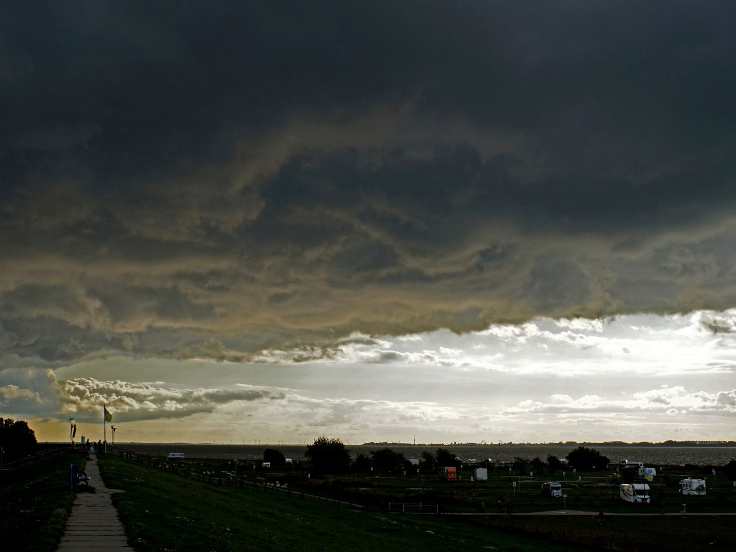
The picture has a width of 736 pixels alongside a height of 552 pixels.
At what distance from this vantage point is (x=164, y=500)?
41753 millimetres

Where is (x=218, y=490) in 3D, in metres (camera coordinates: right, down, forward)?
(-16.87, 24.23, 70.12)

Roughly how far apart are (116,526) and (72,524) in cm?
205

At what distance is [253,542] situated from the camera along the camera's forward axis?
33100 mm

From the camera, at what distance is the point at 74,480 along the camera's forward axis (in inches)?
1602

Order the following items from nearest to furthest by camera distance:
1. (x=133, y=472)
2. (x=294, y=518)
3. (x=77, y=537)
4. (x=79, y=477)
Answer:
1. (x=77, y=537)
2. (x=79, y=477)
3. (x=294, y=518)
4. (x=133, y=472)

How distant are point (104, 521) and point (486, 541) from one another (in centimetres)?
4236

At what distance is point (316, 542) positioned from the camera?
41.4m

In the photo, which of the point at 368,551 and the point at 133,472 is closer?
the point at 368,551

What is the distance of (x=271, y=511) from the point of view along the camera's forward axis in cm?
5728

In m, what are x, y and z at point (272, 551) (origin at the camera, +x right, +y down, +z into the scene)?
(-4.88, 14.04, 31.67)

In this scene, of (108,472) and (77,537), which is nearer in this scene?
(77,537)

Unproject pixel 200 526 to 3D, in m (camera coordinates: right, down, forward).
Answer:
(-8.98, 13.36, 33.21)

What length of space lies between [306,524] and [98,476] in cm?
1952

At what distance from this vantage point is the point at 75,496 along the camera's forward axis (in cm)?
3817

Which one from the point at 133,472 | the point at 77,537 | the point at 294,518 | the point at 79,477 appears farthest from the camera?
the point at 133,472

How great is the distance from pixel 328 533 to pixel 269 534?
10168 mm

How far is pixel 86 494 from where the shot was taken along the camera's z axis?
130 ft

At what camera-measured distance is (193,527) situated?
105 ft

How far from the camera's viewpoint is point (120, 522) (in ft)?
96.6

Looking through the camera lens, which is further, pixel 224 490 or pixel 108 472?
pixel 224 490

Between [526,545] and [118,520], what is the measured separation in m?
45.3

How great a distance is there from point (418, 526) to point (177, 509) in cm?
3814
